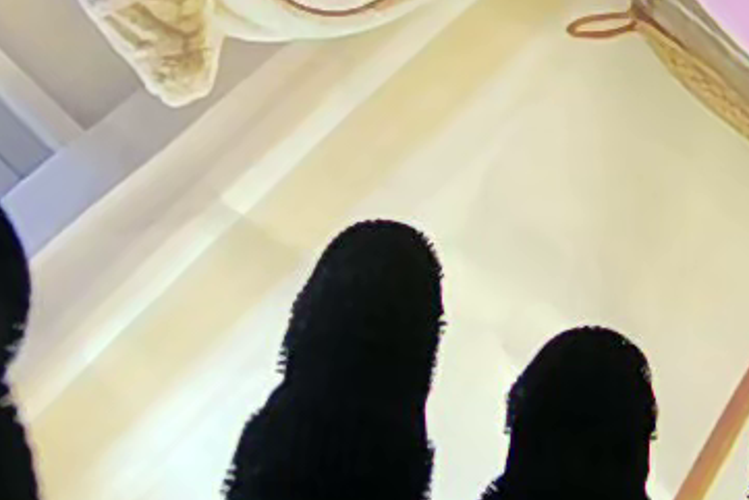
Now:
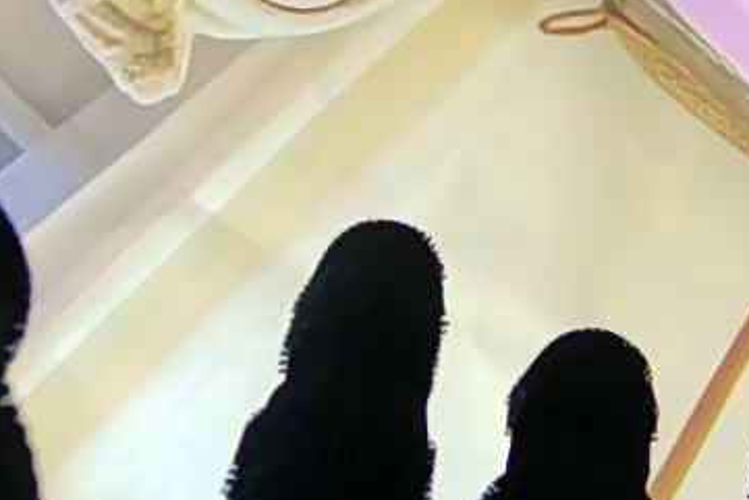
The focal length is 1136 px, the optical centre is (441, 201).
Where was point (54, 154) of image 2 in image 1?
[85, 156]
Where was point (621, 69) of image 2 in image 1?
[649, 72]
